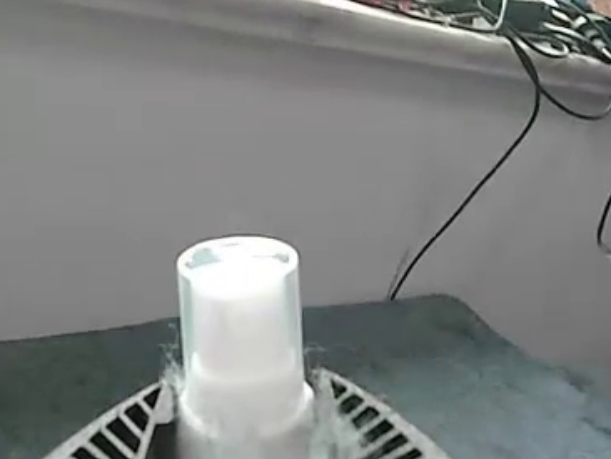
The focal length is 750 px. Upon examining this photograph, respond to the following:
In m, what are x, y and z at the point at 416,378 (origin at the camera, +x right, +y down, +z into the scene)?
(0.098, 0.132, 0.677)

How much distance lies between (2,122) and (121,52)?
8.5 cm

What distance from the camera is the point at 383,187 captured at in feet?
2.215

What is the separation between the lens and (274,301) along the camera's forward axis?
0.337ft

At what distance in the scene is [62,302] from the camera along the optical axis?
1.708ft

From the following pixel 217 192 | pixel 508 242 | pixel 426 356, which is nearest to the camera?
pixel 217 192

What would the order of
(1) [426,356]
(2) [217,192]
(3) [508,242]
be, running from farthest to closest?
(3) [508,242] → (1) [426,356] → (2) [217,192]

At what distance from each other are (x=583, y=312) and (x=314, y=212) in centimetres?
49.1

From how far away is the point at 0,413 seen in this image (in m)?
0.461

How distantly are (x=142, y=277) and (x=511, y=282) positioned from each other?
0.460 meters

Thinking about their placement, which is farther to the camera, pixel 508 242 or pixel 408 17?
pixel 508 242

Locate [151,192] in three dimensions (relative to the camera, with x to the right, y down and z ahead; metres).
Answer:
(-0.109, -0.026, 0.529)

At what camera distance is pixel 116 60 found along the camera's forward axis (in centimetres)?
46.8

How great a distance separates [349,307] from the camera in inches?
30.73

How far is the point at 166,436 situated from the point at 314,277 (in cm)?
56.4

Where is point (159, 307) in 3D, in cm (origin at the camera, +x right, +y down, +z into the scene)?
(-11.4, 6.1, 58.1)

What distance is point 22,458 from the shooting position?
16.81 inches

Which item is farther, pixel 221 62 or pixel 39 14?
pixel 221 62

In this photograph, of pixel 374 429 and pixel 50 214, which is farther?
pixel 50 214

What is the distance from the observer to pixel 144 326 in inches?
23.62

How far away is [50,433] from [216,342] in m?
0.398

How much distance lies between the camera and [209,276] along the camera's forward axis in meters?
0.103

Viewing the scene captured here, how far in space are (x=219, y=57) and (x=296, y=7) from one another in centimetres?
5.9
